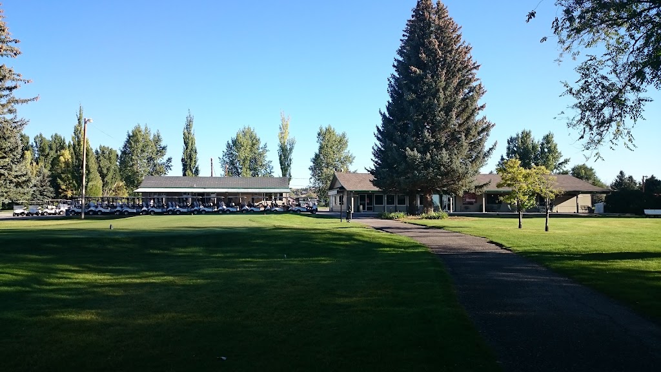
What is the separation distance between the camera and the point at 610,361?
5.54m

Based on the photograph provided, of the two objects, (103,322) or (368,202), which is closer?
(103,322)

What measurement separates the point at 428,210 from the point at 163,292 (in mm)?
35027

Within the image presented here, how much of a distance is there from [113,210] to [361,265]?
48.0 m

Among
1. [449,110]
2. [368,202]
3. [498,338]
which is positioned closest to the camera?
[498,338]

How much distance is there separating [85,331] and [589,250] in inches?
617

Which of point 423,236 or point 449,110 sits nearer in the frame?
point 423,236

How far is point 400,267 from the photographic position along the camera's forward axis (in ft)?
41.6

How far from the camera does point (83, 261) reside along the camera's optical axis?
1370cm

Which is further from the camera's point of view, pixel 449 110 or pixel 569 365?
pixel 449 110

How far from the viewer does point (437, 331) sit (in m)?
6.61

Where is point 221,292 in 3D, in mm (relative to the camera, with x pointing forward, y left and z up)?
(9516, 2243, -2189)

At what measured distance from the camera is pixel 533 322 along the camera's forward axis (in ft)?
23.9

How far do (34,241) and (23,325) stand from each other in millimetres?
10674

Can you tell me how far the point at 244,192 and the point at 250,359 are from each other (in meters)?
60.3

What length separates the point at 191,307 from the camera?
823 centimetres

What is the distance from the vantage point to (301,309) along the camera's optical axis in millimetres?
7984

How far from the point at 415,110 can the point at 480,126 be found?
21.9 ft

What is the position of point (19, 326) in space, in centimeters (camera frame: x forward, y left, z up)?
(701, 473, -213)

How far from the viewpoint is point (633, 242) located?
62.9ft

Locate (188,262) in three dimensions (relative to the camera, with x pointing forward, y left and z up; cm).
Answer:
(1415, 434, -234)

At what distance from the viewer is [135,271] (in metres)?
12.5

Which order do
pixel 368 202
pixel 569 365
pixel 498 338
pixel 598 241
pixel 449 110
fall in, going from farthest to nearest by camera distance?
1. pixel 368 202
2. pixel 449 110
3. pixel 598 241
4. pixel 498 338
5. pixel 569 365
